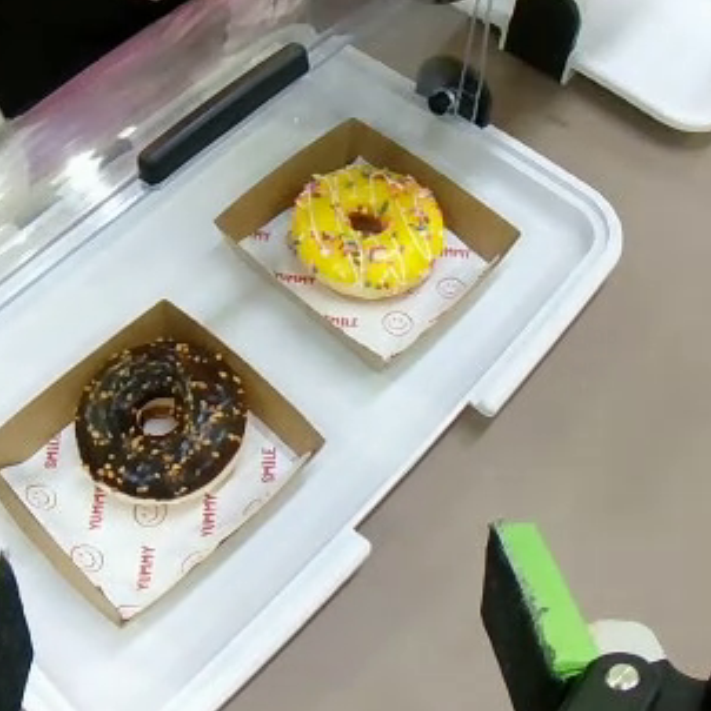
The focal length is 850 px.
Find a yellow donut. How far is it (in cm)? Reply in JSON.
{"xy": [368, 227], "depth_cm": 51.9}
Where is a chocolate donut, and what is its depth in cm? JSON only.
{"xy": [154, 382], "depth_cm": 46.3}
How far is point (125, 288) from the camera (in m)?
0.53
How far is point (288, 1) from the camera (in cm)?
38.9
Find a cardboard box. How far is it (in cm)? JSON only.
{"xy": [354, 140], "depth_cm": 56.1}
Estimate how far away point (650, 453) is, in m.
0.46
